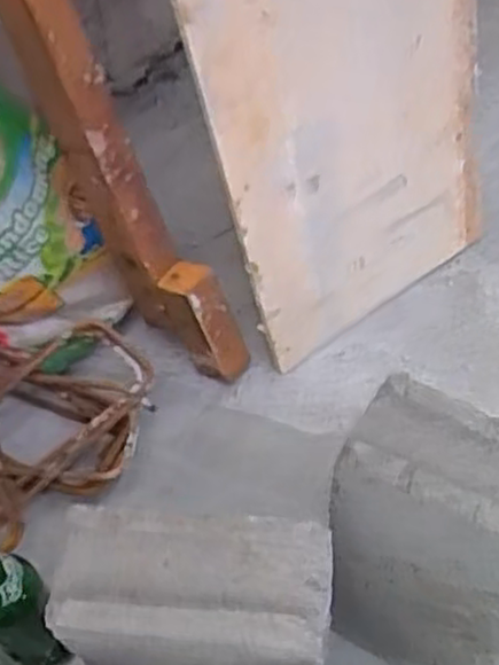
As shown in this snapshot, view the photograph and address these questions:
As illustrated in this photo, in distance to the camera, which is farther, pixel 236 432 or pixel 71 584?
pixel 236 432

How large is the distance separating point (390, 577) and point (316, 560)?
0.187 meters

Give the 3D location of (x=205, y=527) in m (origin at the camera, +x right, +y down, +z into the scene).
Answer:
(-0.033, 0.146, 0.604)

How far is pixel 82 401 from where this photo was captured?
43.37 inches

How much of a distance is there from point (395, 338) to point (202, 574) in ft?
2.157

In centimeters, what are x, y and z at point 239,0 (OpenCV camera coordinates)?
(-0.6, -32.3, 91.1)

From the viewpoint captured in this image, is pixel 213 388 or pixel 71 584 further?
pixel 213 388

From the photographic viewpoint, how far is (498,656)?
2.382ft

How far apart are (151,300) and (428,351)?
389mm

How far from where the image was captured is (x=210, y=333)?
1068 millimetres

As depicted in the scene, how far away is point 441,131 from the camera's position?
1144 millimetres

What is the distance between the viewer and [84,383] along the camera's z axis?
3.559 ft

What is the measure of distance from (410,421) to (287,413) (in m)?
0.486

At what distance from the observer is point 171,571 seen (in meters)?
0.593

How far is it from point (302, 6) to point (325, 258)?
29.3cm

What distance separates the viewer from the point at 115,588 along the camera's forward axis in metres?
0.590

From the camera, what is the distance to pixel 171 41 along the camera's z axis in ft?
4.881

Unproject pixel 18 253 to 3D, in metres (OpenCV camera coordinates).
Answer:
(-0.270, -0.085, 1.041)

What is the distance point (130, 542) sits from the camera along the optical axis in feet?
1.975

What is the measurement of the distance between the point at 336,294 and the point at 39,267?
38.4cm

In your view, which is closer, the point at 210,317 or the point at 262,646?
the point at 262,646
